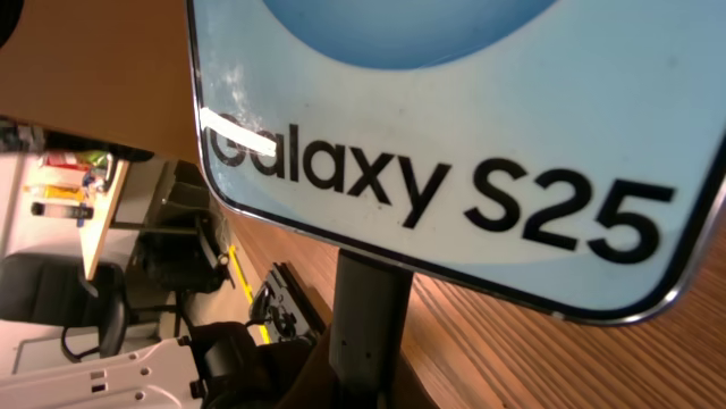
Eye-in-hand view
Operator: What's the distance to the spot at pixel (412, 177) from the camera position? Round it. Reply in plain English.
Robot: Roughly 0.05 metres from the viewpoint.
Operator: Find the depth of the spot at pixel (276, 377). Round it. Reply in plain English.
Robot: It's 0.35 metres away.
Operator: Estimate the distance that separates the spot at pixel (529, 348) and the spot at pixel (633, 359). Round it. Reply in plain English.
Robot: The distance is about 0.07 metres.
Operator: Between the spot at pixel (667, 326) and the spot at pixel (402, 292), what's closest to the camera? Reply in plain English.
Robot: It's the spot at pixel (402, 292).
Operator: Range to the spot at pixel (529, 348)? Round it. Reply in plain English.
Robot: Close to 0.28 metres.
